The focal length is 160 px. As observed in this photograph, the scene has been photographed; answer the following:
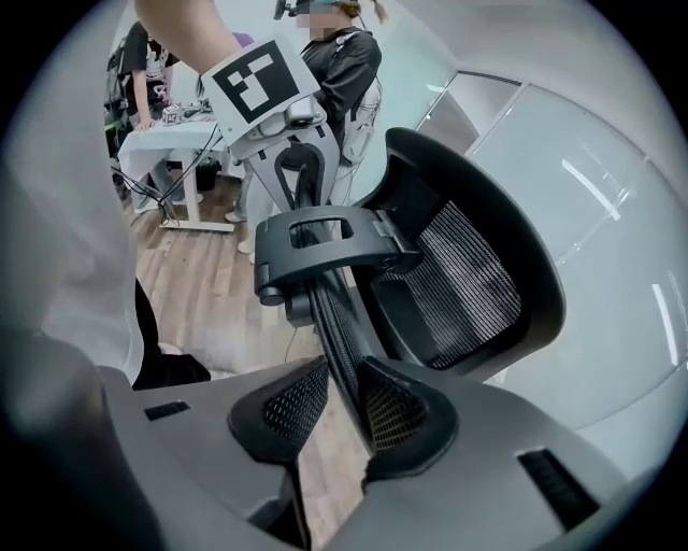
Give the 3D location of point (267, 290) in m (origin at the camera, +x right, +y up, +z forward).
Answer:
(-0.061, -0.012, 0.118)

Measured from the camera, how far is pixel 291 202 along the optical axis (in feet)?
0.64

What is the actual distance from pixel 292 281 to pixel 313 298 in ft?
0.07

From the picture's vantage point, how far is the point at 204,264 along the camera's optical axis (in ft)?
2.77

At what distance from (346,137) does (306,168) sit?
67.5 cm

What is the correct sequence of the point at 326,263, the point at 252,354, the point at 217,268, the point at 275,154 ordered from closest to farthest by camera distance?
the point at 326,263, the point at 275,154, the point at 252,354, the point at 217,268

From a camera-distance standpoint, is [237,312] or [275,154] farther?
[237,312]

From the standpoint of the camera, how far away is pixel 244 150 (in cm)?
13.0

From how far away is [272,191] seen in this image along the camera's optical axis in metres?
0.17

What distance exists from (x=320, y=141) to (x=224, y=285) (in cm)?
101.0

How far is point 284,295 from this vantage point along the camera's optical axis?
118mm

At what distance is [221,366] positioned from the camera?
2.039ft

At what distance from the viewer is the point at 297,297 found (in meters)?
0.12

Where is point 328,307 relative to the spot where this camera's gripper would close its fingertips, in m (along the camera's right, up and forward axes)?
(-0.005, 0.029, 0.009)

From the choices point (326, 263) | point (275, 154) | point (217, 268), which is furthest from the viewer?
point (217, 268)

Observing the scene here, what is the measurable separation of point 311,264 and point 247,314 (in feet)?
3.03

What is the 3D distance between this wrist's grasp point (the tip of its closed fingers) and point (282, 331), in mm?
900

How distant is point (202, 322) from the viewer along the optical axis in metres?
0.68

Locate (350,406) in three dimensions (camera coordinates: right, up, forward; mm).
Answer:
(4, -93, 96)

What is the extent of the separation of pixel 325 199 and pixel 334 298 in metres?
0.15

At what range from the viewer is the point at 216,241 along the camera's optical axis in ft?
3.17

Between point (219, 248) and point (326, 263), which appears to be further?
point (219, 248)

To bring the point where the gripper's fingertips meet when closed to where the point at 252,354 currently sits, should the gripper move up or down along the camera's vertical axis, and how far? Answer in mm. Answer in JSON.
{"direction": "down", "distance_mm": 367}

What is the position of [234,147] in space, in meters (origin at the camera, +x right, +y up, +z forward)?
(-0.115, 0.131, 0.123)

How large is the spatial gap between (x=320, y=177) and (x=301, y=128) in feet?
0.20

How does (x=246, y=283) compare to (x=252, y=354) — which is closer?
(x=252, y=354)
